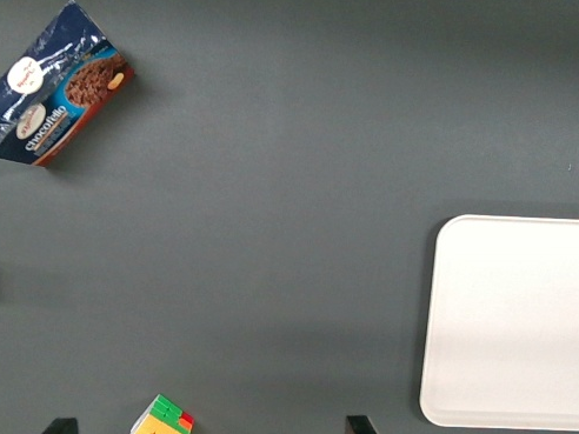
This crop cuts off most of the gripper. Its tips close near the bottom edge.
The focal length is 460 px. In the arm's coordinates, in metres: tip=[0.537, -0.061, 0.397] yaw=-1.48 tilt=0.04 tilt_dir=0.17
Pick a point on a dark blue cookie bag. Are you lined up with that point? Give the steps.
Dark blue cookie bag: at (44, 99)
Going straight down, the gripper lands at: (231, 274)
Gap right in the picture ~ -0.169 m
Gap up in the picture ~ 0.180 m
Picture right, in the arm's axes = (cos(yaw), sin(yaw)) = (cos(-1.48), sin(-1.48)) = (0.091, -0.996)
Picture up, in the arm's axes = (-sin(yaw), cos(yaw)) = (0.996, 0.091)
Move = gap right * picture right + gap up * picture up = -0.169 * (0.091, -0.996) + 0.180 * (0.996, 0.091) = (0.164, 0.185) m
Goal = tip + move = (0.537, -0.061) + (0.164, 0.185) = (0.701, 0.124) m
Distance to move = sqrt(0.164**2 + 0.185**2) = 0.247 m
Lined up (within 0.02 m)? 0.247 >= 0.02, so no
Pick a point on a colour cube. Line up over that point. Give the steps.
Colour cube: at (159, 432)
Going straight down, the gripper lands at: (231, 274)
Gap right in the picture ~ -0.083 m
Gap up in the picture ~ -0.171 m
Picture right, in the arm's axes = (cos(yaw), sin(yaw)) = (cos(-1.48), sin(-1.48)) = (0.091, -0.996)
Picture up, in the arm's axes = (-sin(yaw), cos(yaw)) = (0.996, 0.091)
Move = gap right * picture right + gap up * picture up = -0.083 * (0.091, -0.996) + (-0.171) * (0.996, 0.091) = (-0.178, 0.067) m
Goal = tip + move = (0.537, -0.061) + (-0.178, 0.067) = (0.359, 0.006) m
Distance to move = sqrt((-0.178)**2 + 0.067**2) = 0.190 m
Lined up already (within 0.02 m)? 0.190 >= 0.02, so no
